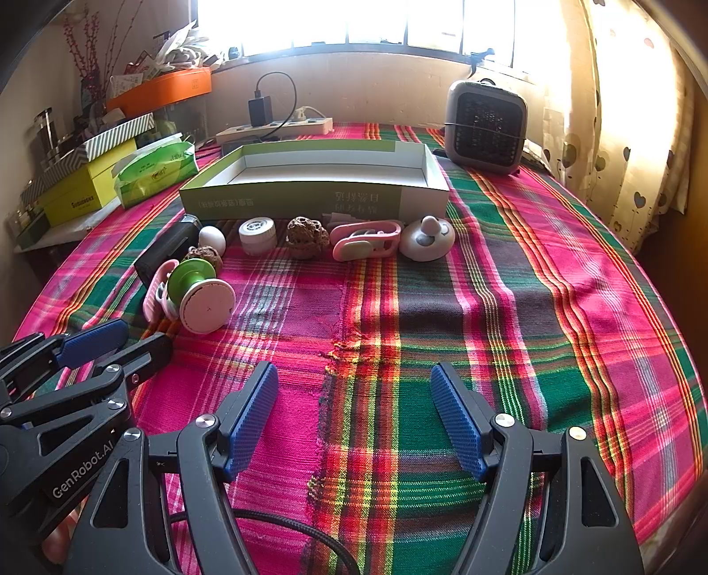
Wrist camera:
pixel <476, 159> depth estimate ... 0.321 meters
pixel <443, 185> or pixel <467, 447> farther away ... pixel <443, 185>
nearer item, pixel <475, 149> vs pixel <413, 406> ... pixel <413, 406>
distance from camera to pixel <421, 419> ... 0.108 meters
